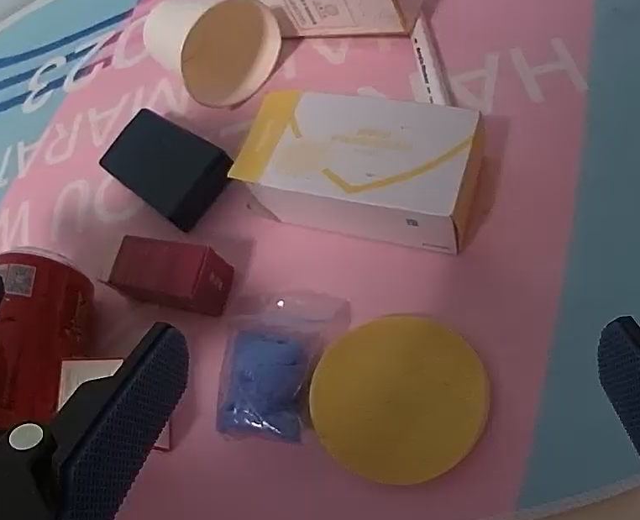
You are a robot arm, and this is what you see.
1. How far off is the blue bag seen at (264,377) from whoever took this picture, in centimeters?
It's about 21.7 centimeters away.
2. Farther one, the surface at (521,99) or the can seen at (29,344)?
The surface at (521,99) is the farther one.
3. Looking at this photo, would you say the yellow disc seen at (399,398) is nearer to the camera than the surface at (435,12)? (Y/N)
Y
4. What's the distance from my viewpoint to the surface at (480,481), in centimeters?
Around 19.0 centimeters.
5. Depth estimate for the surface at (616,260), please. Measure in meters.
It's about 0.206 meters away.
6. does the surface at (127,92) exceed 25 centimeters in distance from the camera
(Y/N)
Y
